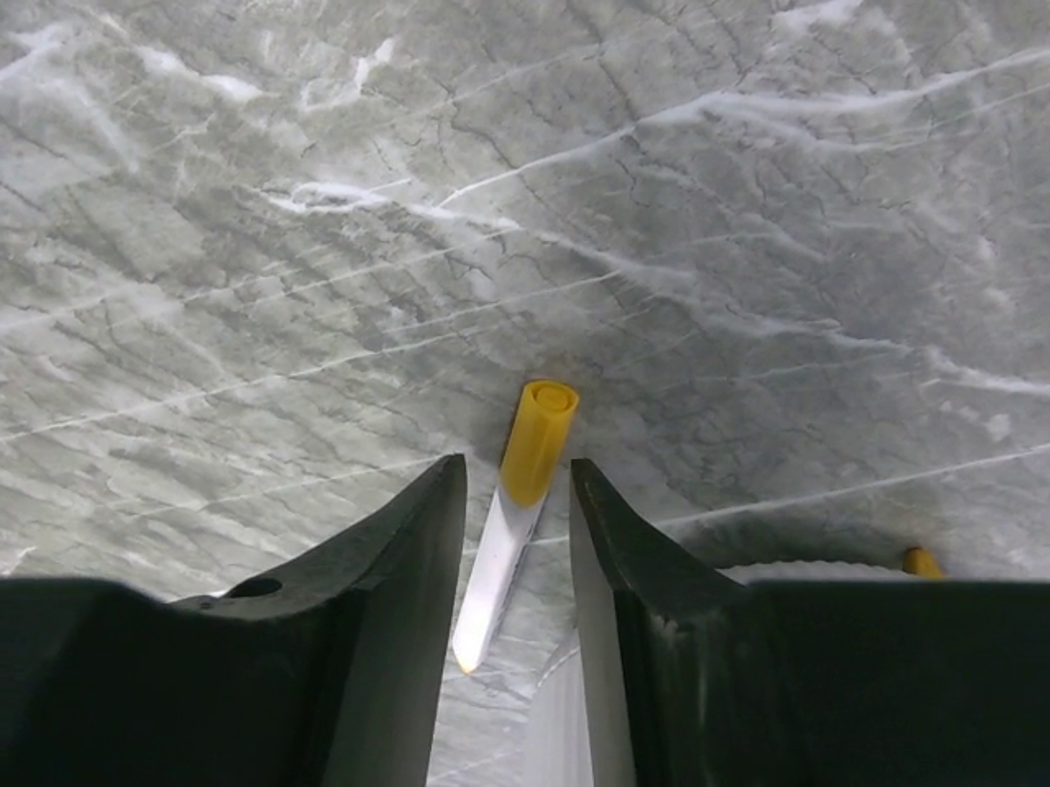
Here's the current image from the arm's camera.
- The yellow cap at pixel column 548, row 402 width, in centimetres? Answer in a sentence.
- I'd put it at 1.2 cm.
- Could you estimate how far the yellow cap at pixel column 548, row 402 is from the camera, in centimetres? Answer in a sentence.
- Its depth is about 14.1 cm.
